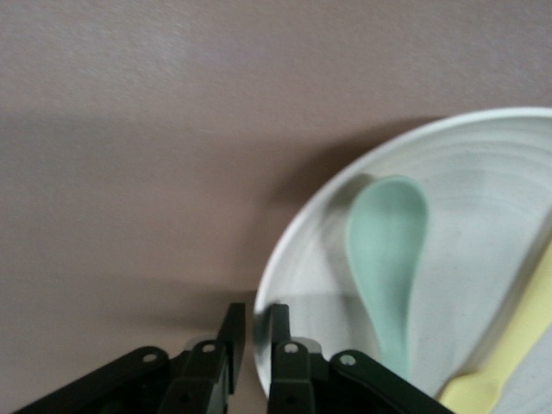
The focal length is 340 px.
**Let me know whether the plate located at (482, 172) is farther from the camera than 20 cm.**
nope

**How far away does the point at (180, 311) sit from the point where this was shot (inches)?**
About 6.8 in from the camera.

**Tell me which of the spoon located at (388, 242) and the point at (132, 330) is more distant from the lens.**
The point at (132, 330), it's more distant.

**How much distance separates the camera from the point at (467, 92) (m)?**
Roughly 0.142 m from the viewpoint.

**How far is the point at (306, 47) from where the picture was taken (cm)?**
Looks like 13.6 cm.

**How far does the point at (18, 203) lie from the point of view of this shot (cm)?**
It's 15.5 cm away.

